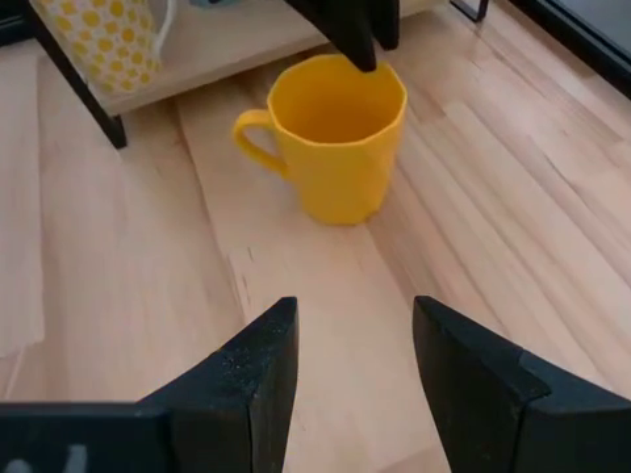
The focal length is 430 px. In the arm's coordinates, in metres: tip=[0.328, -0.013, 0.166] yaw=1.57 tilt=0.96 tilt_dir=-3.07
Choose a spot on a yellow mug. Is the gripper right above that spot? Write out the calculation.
Yellow mug: at (333, 113)
Where the gripper would land: (368, 436)
Error right in the image: about -0.012 m
Error up in the image: about 0.209 m
Image right, in the arm's axes = (cos(yaw), sin(yaw)) = (cos(1.57), sin(1.57)) = (0.001, 1.000)
Image up, in the arm's axes = (-sin(yaw), cos(yaw)) = (-1.000, 0.001)
Move = error right * image right + error up * image up = -0.012 * (0.001, 1.000) + 0.209 * (-1.000, 0.001) = (-0.209, -0.012) m
New position = tip + move = (0.328, -0.013) + (-0.209, -0.012) = (0.119, -0.025) m
Length of the move = sqrt((-0.209)^2 + (-0.012)^2) = 0.209 m
Lined up (within 0.02 m)? 0.209 >= 0.02, so no
